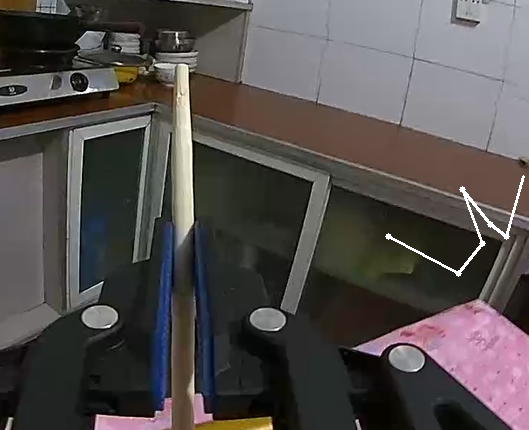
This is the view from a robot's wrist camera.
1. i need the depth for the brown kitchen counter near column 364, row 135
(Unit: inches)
50.5
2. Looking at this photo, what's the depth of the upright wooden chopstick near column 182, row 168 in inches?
5.1
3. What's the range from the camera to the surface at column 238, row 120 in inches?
47.7
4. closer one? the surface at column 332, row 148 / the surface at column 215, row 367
surface at column 215, row 367
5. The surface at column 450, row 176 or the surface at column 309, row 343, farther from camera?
surface at column 450, row 176
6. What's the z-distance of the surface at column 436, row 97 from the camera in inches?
55.8
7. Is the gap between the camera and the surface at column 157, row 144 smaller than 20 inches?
no
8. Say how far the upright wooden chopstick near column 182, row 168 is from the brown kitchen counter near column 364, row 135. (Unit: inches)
47.8
